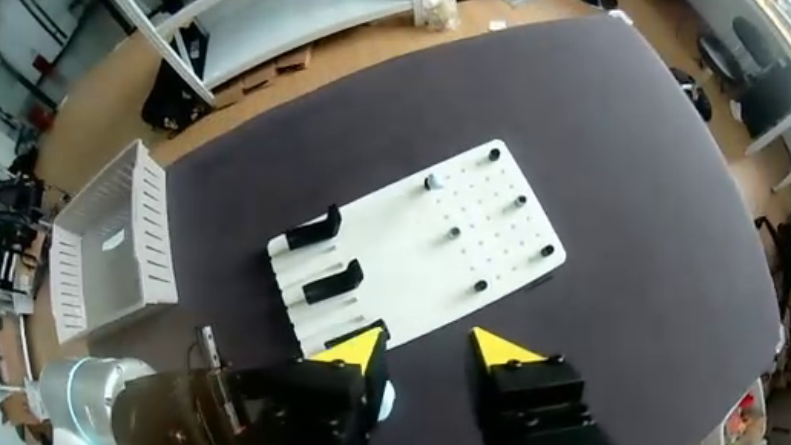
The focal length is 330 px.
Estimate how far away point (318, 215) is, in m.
0.35
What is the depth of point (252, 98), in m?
1.31
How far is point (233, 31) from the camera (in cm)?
126.8
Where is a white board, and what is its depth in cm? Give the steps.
Pixel: (422, 272)
Edges: (383, 189), (445, 325)
Size in pixels = sqrt((445 - 383)**2 + (325 - 189)**2) = 149 px
Physical size ~ 15.7 cm
Distance from the camera = focal length * physical size / size in pixels = 330 * 15.7 / 149 = 34.8 cm
